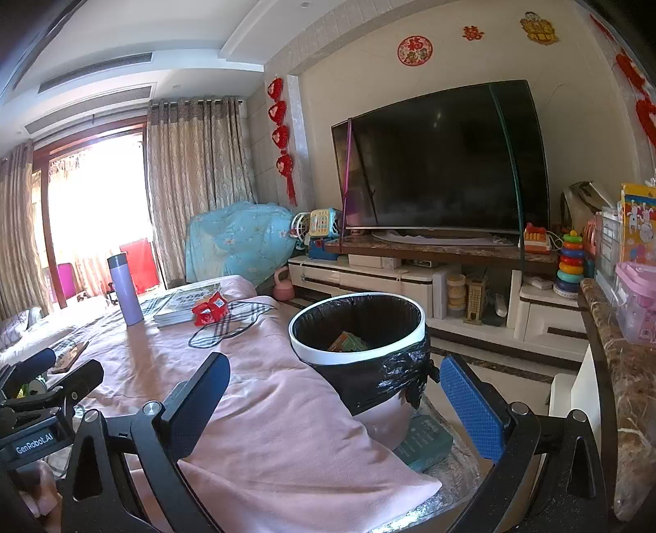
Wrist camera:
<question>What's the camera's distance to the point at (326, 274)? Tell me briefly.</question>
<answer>Around 61.7 inches.</answer>
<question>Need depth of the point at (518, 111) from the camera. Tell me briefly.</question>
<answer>Looks like 25.1 inches.</answer>
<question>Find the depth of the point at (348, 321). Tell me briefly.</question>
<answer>Close to 17.6 inches.</answer>
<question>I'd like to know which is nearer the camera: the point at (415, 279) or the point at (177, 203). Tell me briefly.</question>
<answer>Should be the point at (415, 279).</answer>
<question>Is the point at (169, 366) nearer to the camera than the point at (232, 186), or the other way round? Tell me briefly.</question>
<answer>Should be the point at (169, 366).</answer>
